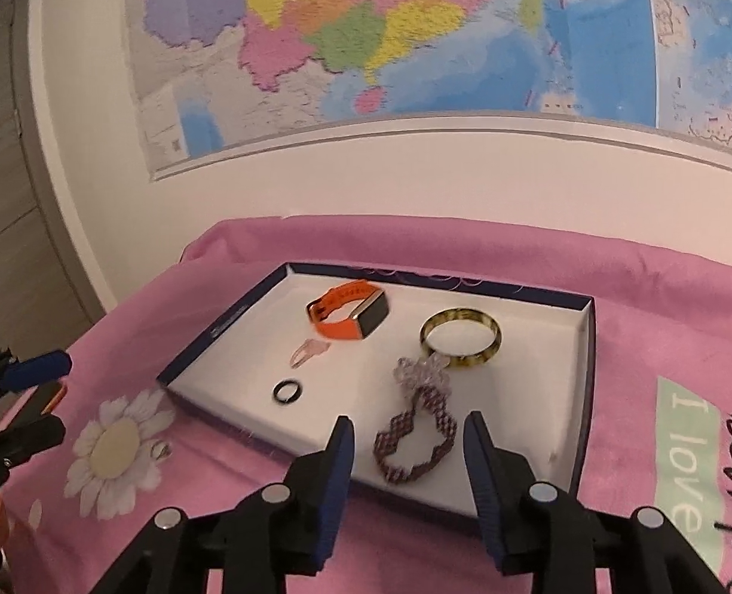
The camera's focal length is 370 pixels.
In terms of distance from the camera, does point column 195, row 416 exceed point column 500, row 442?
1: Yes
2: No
1
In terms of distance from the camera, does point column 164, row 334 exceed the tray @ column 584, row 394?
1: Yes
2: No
1
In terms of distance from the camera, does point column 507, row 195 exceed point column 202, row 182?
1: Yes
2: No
2
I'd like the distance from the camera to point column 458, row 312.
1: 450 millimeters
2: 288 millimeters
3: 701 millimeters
2
